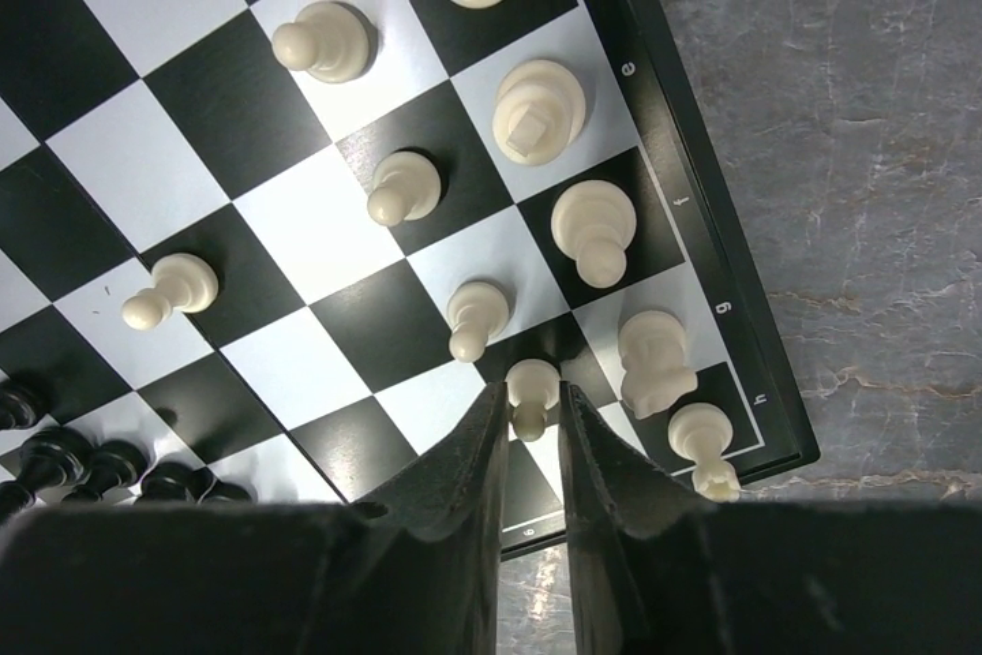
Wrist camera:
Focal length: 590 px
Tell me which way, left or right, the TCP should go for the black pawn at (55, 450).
Left for the black pawn at (55, 450).

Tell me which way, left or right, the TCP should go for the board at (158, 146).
Left for the board at (158, 146).

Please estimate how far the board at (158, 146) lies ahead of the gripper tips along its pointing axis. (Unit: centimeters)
4.2 centimeters or so.

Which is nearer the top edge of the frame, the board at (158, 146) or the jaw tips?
The board at (158, 146) is nearer the top of the frame than the jaw tips.

